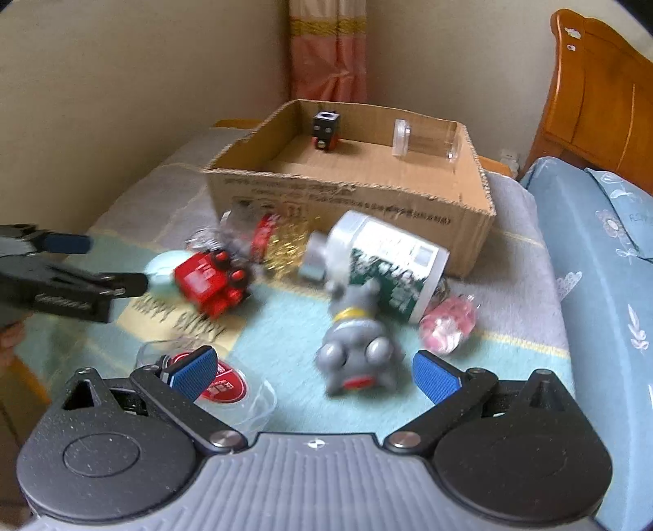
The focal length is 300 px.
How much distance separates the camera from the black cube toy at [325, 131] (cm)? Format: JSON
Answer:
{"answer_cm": 37.0}
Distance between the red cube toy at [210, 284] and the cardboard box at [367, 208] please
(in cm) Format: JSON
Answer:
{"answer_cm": 13.5}
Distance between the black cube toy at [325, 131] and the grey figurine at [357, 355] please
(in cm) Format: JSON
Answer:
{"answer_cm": 30.8}
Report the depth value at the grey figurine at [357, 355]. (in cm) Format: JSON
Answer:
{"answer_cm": 18.2}
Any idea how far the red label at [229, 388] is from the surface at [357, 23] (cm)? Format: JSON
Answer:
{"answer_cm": 99.7}
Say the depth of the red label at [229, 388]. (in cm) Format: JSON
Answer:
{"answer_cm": 19.3}
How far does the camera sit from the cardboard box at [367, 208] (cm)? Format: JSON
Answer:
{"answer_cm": 23.4}
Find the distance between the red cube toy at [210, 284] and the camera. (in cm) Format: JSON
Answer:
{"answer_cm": 22.0}
